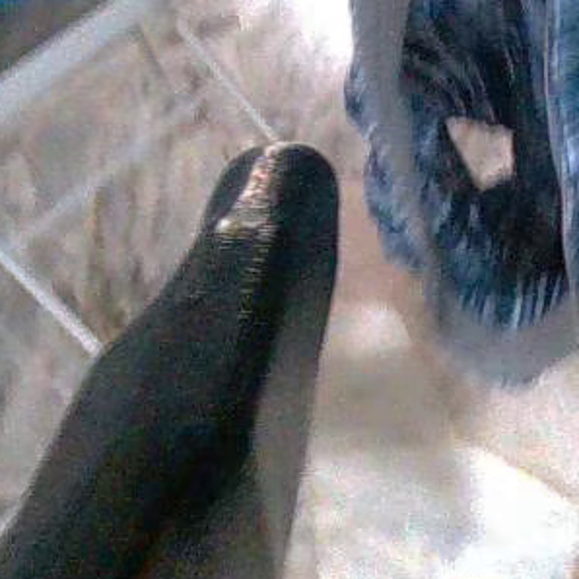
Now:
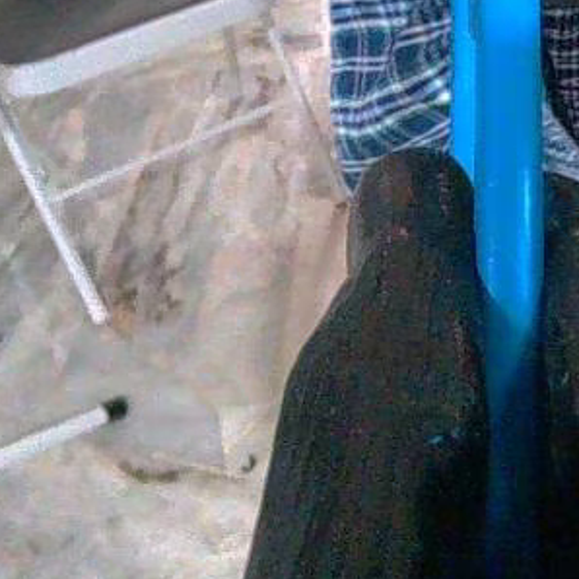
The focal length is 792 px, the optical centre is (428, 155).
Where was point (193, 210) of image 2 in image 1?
[157, 220]
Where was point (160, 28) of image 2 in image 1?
[59, 50]
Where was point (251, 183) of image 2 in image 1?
[205, 177]
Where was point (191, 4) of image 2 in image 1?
[83, 18]
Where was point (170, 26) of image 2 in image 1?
[69, 46]
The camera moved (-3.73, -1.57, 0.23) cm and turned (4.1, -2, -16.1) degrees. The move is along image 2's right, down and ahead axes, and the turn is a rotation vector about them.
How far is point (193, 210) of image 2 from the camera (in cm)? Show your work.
Same point in image 1: (157, 220)
Lens distortion: small
Corrected for the turn = (157, 220) rotated by (-4.1, 2, 16.1) degrees = (171, 202)
Parallax in x = 171 - 193 = -22 px
Pixels from centre = 171 - 428 = -257 px
Depth = (focal length × move right - pixels from centre × move ahead) / parallax = (792 × (-3.73) - (-257) × 0.23) / (-22) = (-2954.16 - (-59.11)) / (-22) = -2895.05 / (-22) = 131.6 cm
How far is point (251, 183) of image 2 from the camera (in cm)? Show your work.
Same point in image 1: (205, 177)
Lens distortion: small
Corrected for the turn = (205, 177) rotated by (-4.1, 2, 16.1) degrees = (229, 174)
Parallax in x = 229 - 251 = -22 px
Pixels from centre = 229 - 428 = -199 px
Depth = (focal length × move right - pixels from centre × move ahead) / parallax = (792 × (-3.73) - (-199) × 0.23) / (-22) = (-2954.16 - (-45.77)) / (-22) = -2908.39 / (-22) = 132.2 cm
